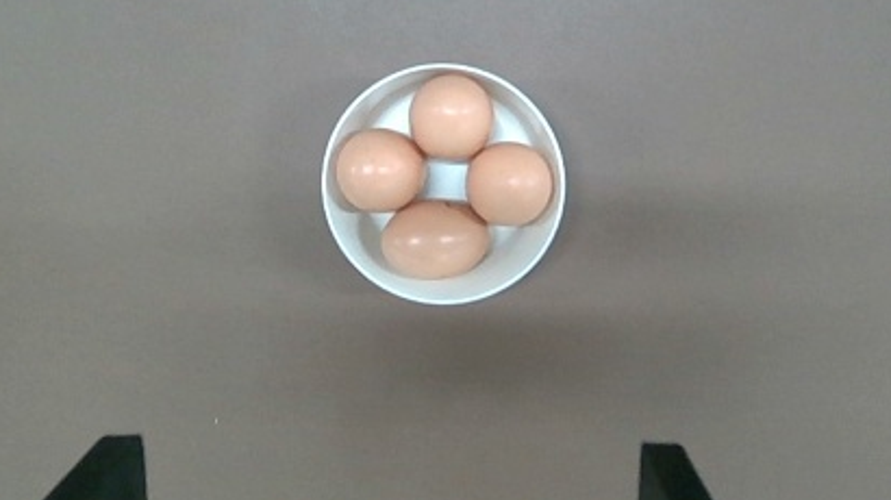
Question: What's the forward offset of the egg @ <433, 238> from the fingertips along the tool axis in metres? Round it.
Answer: 0.26m

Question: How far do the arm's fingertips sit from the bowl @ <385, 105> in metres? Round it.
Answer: 0.28m

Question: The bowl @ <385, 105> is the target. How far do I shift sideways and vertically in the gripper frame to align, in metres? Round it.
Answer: left 0.02m, up 0.05m

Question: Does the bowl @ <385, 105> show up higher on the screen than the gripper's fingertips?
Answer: yes

